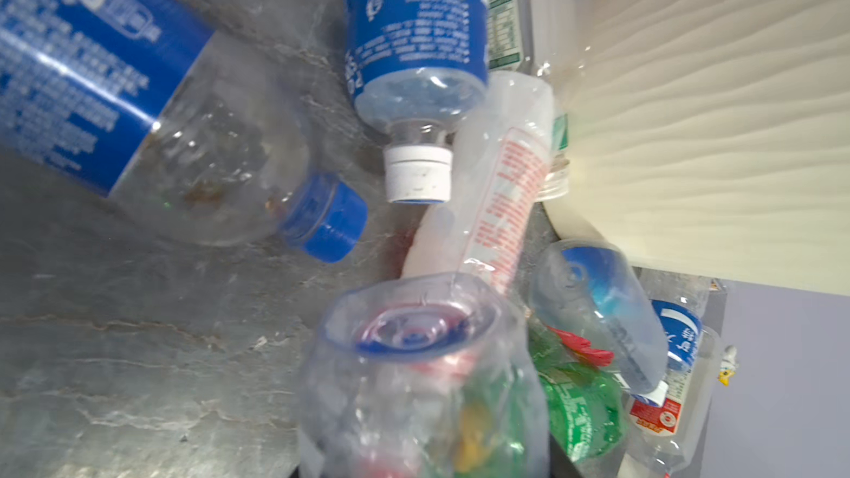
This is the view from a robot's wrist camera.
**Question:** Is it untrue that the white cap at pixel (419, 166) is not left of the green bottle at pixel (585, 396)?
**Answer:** yes

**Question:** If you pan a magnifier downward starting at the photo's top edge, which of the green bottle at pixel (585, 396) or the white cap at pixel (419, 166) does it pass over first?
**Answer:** the white cap

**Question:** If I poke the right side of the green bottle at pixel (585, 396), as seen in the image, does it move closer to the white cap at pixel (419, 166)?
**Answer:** yes

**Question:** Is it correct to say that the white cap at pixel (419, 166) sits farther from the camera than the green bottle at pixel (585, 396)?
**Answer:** no

